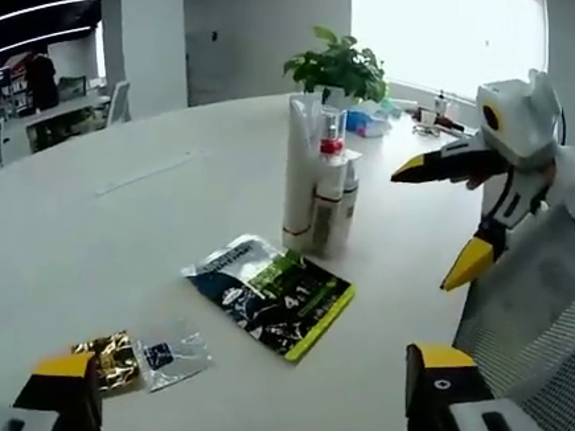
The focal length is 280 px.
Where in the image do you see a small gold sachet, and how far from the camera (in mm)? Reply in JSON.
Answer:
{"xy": [106, 360], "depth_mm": 189}

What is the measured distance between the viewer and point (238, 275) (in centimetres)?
30.0

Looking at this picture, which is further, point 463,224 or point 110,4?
point 110,4

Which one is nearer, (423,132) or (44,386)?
(44,386)

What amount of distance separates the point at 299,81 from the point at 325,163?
888 mm

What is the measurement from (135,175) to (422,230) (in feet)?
1.81

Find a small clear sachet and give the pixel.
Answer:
(167, 356)

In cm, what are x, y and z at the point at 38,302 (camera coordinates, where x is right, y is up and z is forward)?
(-28.9, -10.2, 22.2)

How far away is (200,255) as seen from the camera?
328 mm

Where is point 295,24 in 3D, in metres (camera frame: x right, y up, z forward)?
(0.148, 1.929, 2.374)

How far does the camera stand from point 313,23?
227.4cm

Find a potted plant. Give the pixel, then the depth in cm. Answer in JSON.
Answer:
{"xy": [343, 68], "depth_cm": 89.9}

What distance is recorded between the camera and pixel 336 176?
28.9 centimetres

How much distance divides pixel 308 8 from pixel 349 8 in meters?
0.43

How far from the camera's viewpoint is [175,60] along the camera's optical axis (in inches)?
102.37

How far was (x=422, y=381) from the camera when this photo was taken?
7.5 cm

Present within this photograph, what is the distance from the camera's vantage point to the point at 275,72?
9.030 feet

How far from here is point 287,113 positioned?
107.3 cm

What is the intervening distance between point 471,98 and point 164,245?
2.47 metres

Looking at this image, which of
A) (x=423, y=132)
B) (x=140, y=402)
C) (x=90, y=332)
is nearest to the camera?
(x=140, y=402)
